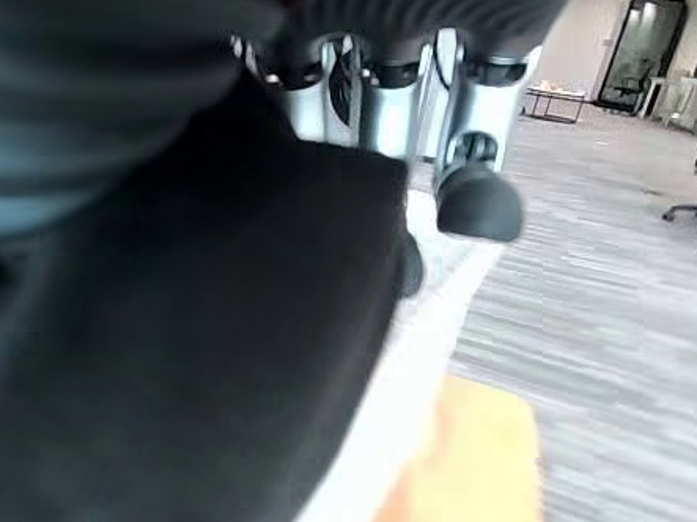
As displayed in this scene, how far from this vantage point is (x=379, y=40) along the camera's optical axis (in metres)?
0.09

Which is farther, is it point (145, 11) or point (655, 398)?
point (655, 398)

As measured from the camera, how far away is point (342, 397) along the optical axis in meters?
0.07

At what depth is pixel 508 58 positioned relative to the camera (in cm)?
10.4

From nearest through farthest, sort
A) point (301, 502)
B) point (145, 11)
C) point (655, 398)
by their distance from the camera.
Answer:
1. point (145, 11)
2. point (301, 502)
3. point (655, 398)

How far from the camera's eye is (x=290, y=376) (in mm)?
64

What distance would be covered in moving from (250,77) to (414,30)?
0.03m

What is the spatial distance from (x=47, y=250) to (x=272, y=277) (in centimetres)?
2.8

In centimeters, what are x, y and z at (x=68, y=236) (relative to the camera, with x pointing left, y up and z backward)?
(3.6, 0.3, -6.1)

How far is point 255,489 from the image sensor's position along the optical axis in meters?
0.06

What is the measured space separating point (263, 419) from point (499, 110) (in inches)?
3.53

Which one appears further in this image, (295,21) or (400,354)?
(400,354)

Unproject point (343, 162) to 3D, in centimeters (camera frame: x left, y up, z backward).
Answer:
(0.1, 1.5, -7.3)

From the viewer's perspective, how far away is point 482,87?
11.2 centimetres

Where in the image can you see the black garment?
[153, 373]

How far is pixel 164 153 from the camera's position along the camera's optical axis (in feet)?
0.21

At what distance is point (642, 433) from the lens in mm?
1062

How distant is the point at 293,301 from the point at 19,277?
3.4 centimetres
